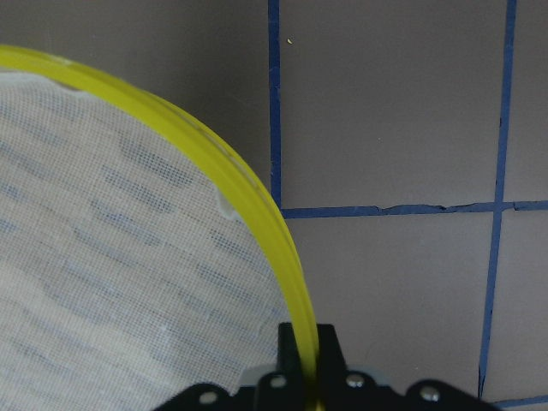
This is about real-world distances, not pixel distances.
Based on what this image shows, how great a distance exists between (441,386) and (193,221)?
0.320 ft

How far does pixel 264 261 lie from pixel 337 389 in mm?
55

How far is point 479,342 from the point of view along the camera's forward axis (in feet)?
1.459

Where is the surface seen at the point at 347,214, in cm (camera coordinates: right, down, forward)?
(7.1, 0.9, 39.8)

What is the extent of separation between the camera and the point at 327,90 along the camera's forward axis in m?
0.373

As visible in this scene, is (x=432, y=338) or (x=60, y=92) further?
(x=432, y=338)

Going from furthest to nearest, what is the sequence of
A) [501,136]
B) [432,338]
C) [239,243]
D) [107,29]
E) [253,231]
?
[432,338] > [501,136] > [107,29] > [239,243] > [253,231]

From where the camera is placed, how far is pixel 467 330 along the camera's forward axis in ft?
1.441

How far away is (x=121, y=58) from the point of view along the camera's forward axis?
0.345m

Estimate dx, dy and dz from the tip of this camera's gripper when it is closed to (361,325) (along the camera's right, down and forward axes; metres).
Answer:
(0.079, 0.070, 0.262)

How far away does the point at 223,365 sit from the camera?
6.35 inches

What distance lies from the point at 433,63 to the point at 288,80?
142 millimetres

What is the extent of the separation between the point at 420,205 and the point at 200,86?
24.5 cm

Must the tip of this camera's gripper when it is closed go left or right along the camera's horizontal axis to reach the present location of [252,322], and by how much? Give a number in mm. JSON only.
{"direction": "left", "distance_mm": 21}

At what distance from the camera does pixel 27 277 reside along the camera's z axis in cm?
16.0

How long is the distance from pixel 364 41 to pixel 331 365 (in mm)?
323

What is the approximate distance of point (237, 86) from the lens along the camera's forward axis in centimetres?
36.2

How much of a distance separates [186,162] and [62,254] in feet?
0.212

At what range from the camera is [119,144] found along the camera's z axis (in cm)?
14.4

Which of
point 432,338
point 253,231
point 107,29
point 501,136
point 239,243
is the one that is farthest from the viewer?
point 432,338

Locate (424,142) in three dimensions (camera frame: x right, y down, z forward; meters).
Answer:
(0.147, -0.062, 0.394)

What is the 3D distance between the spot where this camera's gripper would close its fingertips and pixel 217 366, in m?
0.036

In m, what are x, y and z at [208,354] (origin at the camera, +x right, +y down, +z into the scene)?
(-0.027, 0.061, 0.161)

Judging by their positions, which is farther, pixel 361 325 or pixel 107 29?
pixel 361 325

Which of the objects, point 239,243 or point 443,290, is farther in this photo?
point 443,290

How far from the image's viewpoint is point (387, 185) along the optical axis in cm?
39.7

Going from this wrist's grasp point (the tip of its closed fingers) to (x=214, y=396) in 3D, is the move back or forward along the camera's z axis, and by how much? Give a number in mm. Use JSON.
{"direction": "back", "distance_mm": 55}
